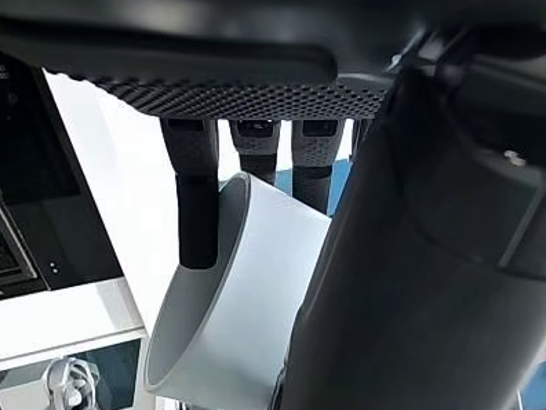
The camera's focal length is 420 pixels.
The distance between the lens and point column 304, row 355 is 0.09 metres.
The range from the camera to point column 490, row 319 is 0.07 metres.
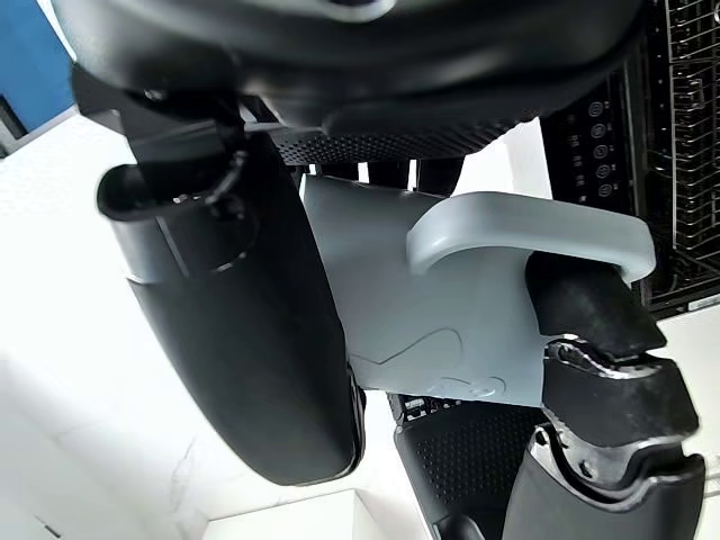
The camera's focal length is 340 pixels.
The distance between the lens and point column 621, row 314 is 0.09 metres.
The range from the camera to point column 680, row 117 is 0.42 metres.
